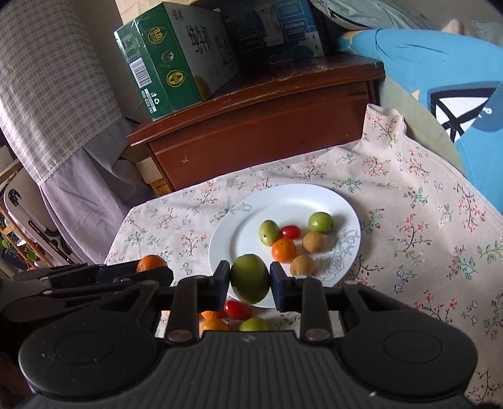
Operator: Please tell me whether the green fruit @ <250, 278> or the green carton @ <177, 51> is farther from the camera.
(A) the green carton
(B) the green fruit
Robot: (A) the green carton
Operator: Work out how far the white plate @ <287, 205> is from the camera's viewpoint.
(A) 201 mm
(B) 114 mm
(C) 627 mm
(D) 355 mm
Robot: (D) 355 mm
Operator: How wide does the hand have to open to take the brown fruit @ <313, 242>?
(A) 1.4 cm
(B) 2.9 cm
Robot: (B) 2.9 cm
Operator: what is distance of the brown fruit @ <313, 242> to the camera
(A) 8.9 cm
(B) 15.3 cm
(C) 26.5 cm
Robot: (C) 26.5 cm
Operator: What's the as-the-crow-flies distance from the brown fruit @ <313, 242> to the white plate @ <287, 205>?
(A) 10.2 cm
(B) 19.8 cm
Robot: (A) 10.2 cm
